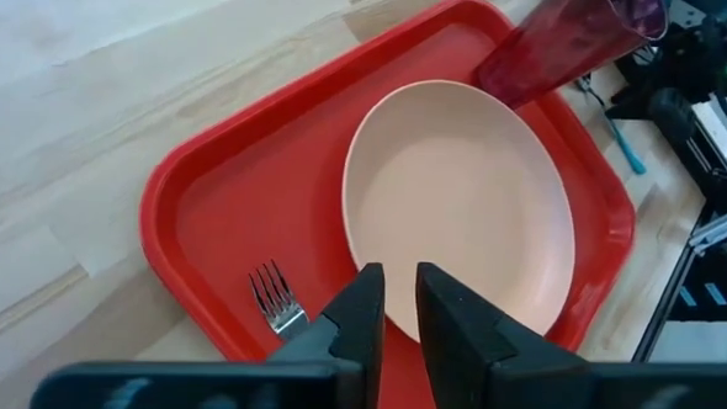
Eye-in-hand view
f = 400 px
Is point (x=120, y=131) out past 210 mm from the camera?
Yes
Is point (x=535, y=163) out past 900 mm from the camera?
No
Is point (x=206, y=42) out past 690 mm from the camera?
No
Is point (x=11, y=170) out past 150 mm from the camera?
Yes
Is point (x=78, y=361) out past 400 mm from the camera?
No
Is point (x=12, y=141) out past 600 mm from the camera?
No
